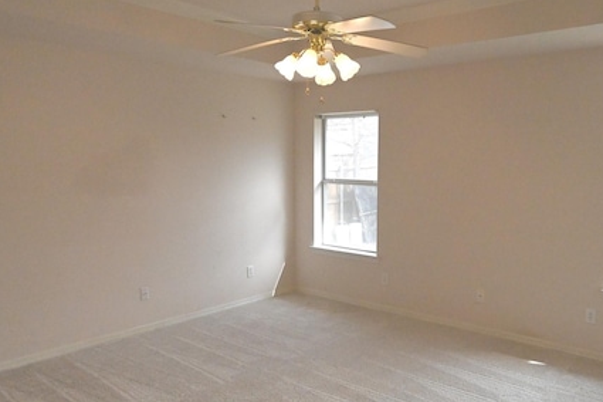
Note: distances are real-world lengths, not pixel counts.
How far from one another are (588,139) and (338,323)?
104 inches

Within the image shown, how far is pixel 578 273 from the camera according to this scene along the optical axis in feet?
12.0

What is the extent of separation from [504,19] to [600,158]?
1255mm

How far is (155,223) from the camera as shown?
4631mm

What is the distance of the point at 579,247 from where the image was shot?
12.0ft

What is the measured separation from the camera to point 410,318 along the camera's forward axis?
473 cm

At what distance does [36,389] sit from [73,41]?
244cm

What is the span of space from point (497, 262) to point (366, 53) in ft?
6.82

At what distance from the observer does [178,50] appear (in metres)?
4.07

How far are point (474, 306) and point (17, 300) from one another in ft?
11.9

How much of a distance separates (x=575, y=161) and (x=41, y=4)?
3780mm

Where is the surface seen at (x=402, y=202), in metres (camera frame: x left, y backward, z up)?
(-0.99, -4.81, -0.02)

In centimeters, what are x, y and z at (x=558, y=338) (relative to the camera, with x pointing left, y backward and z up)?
(-209, -379, -112)

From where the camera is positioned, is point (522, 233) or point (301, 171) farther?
point (301, 171)

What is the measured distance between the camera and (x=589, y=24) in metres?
2.97

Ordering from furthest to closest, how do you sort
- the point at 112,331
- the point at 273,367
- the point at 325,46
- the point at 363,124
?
1. the point at 363,124
2. the point at 112,331
3. the point at 273,367
4. the point at 325,46

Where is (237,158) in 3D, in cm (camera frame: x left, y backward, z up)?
(63, -520, 42)

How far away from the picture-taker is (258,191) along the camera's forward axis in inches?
214

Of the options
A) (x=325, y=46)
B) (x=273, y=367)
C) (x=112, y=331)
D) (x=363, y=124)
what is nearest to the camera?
(x=325, y=46)

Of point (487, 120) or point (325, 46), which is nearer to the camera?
point (325, 46)

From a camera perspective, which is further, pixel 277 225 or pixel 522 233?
pixel 277 225

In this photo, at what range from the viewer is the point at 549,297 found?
12.6 feet

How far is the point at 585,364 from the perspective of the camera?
349 cm
